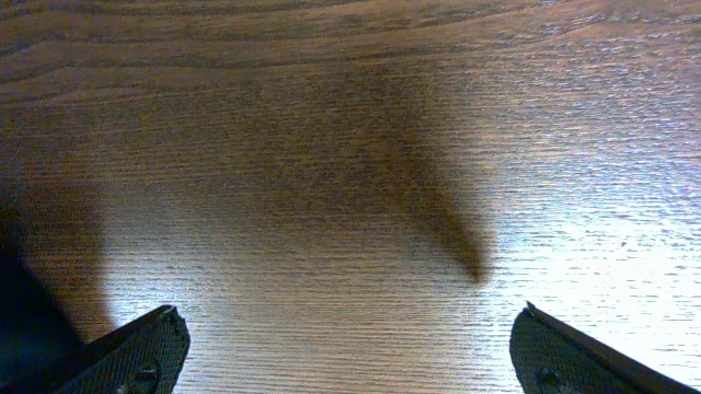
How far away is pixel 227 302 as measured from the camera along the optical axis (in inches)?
4.99

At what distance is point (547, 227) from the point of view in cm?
10.4

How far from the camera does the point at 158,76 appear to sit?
0.351ft

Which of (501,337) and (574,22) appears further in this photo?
(501,337)

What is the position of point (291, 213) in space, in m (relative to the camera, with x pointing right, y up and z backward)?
(-0.018, -0.006, -0.114)

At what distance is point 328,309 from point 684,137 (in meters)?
0.113

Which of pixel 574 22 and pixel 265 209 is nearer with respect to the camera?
pixel 574 22

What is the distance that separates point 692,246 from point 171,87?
0.159m

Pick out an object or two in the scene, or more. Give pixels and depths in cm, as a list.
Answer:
- wooden table (330, 131): 10.5 cm

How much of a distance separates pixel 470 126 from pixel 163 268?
11.3 cm

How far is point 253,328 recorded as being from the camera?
0.420ft

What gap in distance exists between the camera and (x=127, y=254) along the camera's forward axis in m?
0.127

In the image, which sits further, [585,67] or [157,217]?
[157,217]

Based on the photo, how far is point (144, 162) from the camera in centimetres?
11.6

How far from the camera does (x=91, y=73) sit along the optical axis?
110 mm

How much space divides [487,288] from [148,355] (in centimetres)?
9.5

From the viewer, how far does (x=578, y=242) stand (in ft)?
0.340

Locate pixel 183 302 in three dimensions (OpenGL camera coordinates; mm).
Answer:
(-60, -39, -129)
